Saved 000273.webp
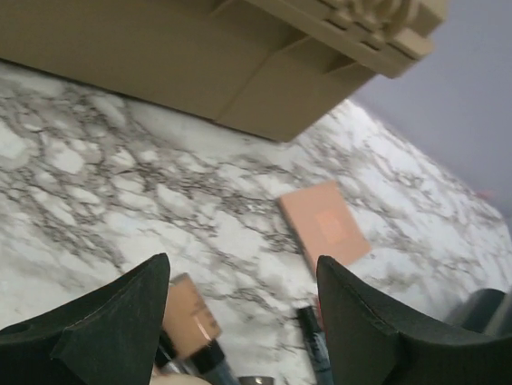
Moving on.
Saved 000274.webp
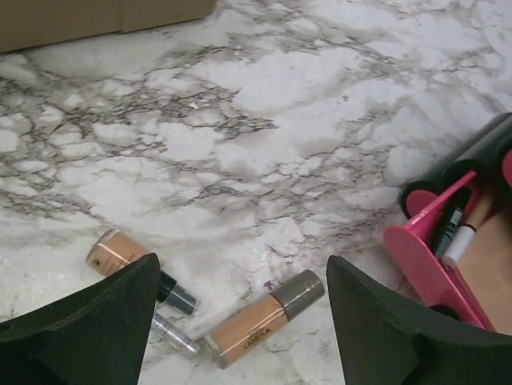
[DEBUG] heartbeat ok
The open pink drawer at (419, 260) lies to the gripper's right.
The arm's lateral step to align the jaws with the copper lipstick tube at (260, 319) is 0.3 in to the right.
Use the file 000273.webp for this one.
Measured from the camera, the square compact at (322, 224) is 15.9 in away.
